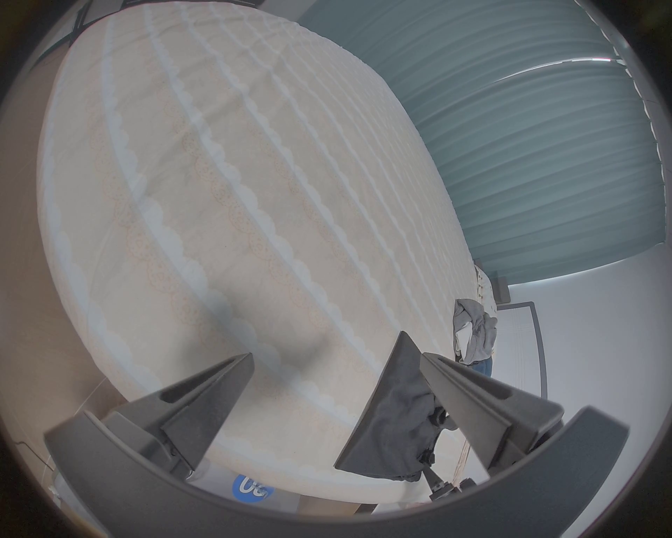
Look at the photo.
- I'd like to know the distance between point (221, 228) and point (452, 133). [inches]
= 64.7
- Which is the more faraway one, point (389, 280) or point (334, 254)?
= point (389, 280)
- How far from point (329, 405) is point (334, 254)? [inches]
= 6.6
